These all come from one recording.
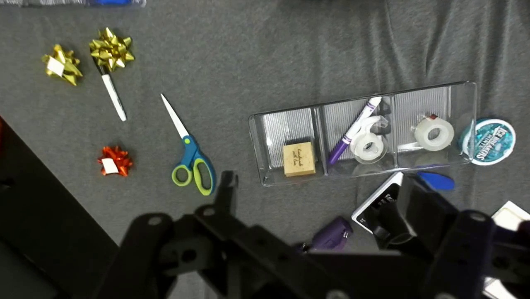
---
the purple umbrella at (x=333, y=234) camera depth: 575 mm.
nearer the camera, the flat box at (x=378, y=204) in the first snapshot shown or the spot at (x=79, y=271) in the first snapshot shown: The flat box at (x=378, y=204) in the first snapshot shown.
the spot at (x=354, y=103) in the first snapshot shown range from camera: 515 mm.
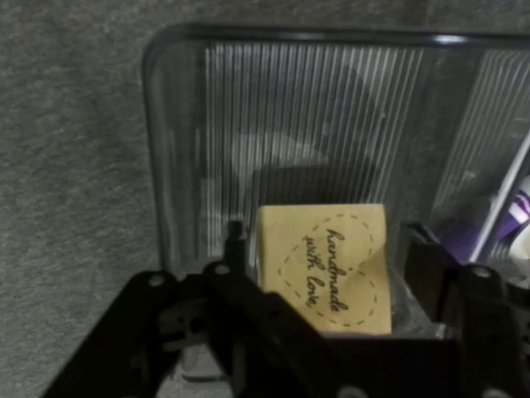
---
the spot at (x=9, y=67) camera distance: 136 mm.
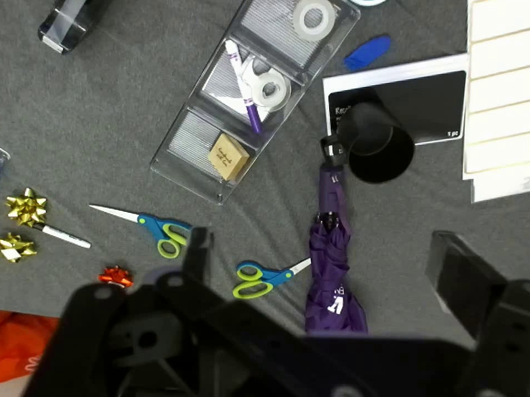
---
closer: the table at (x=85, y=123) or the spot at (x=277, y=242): The table at (x=85, y=123).
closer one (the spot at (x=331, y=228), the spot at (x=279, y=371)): The spot at (x=279, y=371).
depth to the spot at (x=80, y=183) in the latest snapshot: 678 mm.
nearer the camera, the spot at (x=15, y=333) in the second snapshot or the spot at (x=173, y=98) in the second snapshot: The spot at (x=173, y=98) in the second snapshot.
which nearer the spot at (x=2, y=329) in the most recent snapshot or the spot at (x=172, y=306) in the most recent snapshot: The spot at (x=172, y=306) in the most recent snapshot.
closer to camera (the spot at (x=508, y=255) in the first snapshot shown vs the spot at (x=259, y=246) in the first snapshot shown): The spot at (x=259, y=246) in the first snapshot shown.
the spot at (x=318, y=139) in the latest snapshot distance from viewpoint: 638 mm.
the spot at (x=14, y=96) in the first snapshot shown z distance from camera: 590 mm.
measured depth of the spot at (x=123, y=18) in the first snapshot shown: 515 mm.
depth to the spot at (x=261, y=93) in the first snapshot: 527 mm.
